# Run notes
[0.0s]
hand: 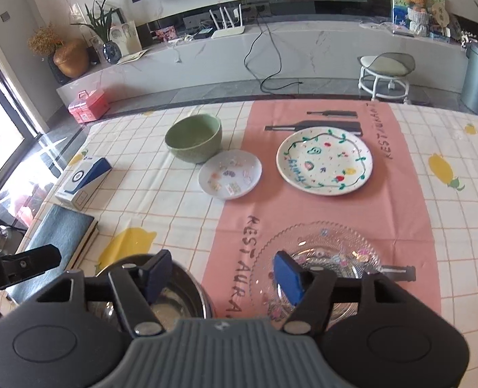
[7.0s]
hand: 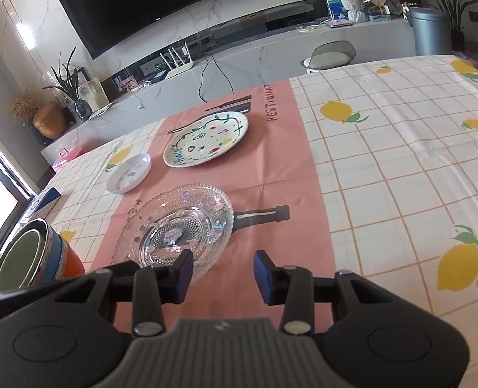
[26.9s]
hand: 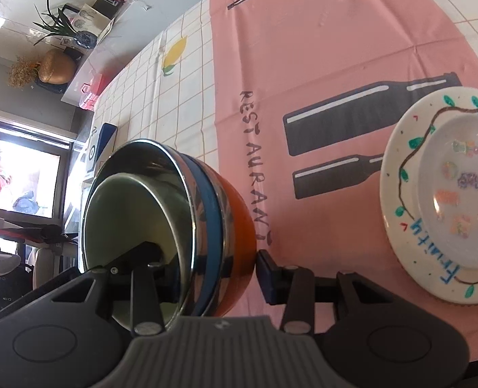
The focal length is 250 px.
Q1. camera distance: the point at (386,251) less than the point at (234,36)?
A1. yep

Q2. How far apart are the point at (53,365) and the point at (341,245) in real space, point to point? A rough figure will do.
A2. ~189 millimeters

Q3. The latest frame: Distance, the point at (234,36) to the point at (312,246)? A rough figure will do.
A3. ~285 millimeters

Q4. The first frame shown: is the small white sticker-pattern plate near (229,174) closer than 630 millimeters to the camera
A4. yep

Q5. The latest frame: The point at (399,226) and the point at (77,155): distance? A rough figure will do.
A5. ~2585 millimeters

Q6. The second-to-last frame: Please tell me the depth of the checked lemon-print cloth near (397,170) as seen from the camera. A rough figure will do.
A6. ~229 millimeters

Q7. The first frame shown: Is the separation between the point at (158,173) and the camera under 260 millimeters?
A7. nope

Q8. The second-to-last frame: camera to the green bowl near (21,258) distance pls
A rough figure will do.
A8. ~208 millimeters

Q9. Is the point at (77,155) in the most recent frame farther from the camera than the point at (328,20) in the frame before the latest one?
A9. yep

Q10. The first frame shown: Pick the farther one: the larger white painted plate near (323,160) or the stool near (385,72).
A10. the stool

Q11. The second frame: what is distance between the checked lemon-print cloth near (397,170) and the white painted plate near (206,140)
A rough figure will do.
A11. ~285 millimeters

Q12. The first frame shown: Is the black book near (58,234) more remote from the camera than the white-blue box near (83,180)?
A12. nope

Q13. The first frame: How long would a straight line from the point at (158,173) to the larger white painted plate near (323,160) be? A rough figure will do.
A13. ~280 millimeters

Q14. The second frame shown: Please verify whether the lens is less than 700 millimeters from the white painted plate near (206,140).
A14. yep

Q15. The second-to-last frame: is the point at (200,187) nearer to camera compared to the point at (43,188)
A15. yep

